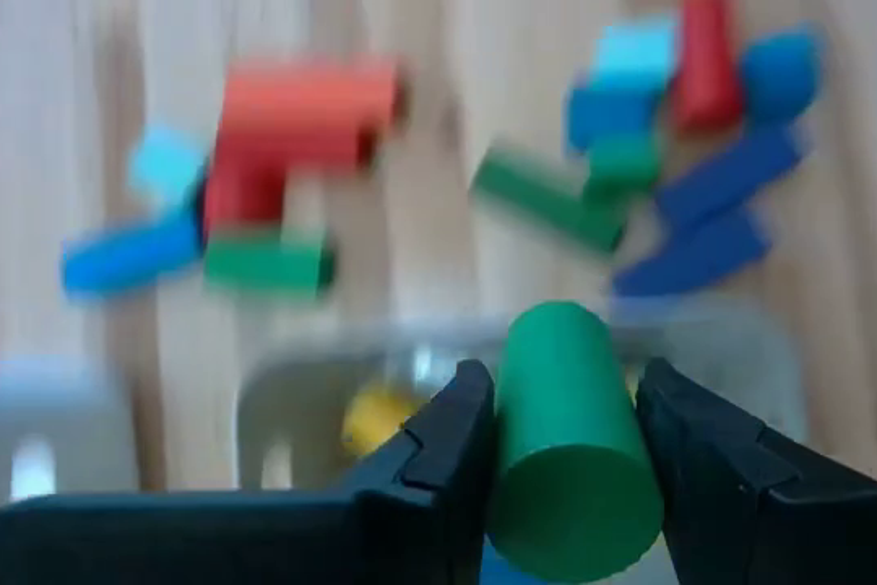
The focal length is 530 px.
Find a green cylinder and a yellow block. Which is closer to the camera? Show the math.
Green cylinder: at (567, 439), depth ≈ 7.9 cm
Yellow block: at (374, 413), depth ≈ 23.4 cm
Comparison: 7.9 < 23.4
Closer to the camera: green cylinder
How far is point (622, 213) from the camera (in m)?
0.260
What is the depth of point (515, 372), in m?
0.104
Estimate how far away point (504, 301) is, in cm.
26.3
